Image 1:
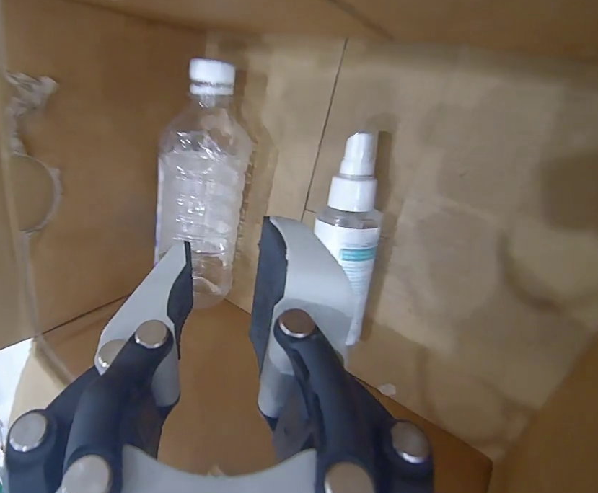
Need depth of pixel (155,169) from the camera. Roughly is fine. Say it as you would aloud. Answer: Twenty-six centimetres.
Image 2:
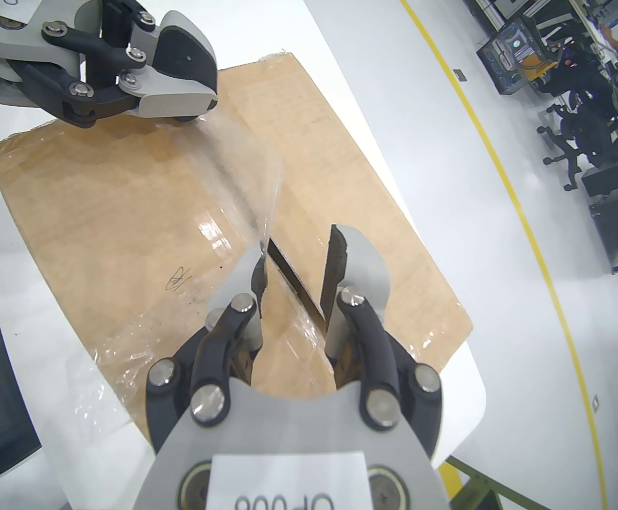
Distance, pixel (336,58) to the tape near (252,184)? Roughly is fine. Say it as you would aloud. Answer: One hundred fifty-eight centimetres.
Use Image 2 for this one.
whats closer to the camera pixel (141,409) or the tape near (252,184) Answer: Pixel (141,409).
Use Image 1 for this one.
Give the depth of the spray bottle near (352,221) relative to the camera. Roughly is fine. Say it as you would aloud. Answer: Twenty-one centimetres.
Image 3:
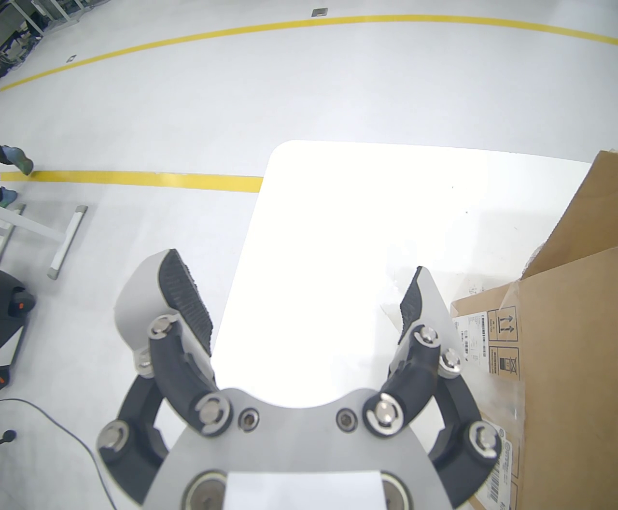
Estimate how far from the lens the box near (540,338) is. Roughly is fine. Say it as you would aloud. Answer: Sixteen centimetres.
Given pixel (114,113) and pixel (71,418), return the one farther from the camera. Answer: Pixel (114,113).
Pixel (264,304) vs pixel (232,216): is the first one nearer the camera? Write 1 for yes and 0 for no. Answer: 1
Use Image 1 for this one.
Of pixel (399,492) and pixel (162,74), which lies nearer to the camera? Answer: Pixel (399,492).
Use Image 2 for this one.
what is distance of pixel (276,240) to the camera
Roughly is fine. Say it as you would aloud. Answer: Seventeen centimetres.
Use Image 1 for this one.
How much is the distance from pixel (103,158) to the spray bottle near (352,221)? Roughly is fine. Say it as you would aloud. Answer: Seventeen centimetres.
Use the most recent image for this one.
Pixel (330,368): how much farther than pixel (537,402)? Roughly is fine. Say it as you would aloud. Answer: Twenty-one centimetres.
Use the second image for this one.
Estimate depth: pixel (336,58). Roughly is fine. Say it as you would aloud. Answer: One hundred thirty-one centimetres.
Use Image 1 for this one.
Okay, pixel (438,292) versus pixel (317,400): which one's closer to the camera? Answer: Pixel (317,400).
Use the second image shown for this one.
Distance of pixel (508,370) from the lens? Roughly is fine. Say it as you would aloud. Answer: One hundred thirty centimetres.
